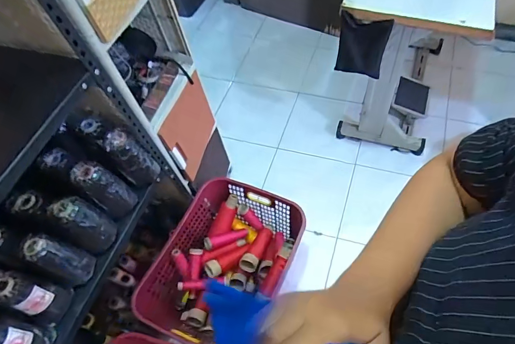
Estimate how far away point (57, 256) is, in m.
0.787
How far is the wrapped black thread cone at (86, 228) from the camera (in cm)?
86.8
